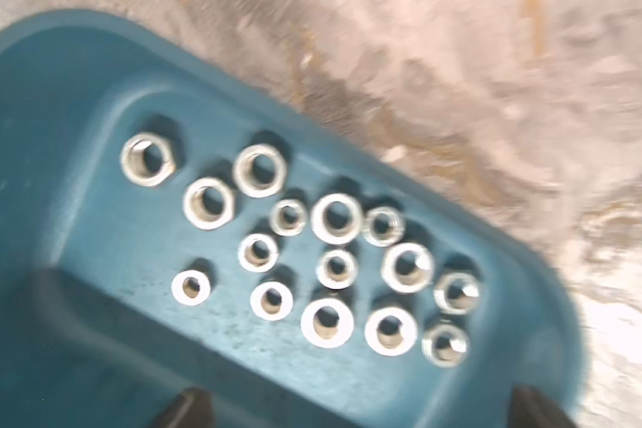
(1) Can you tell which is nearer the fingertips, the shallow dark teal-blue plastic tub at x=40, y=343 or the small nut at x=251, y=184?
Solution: small nut
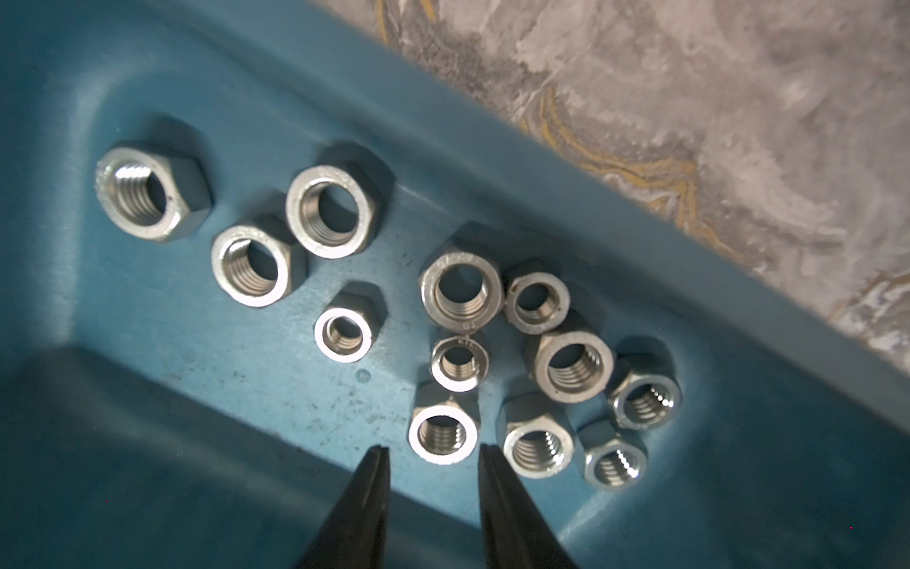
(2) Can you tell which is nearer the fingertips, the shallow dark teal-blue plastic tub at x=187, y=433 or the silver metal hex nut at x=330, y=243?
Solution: silver metal hex nut
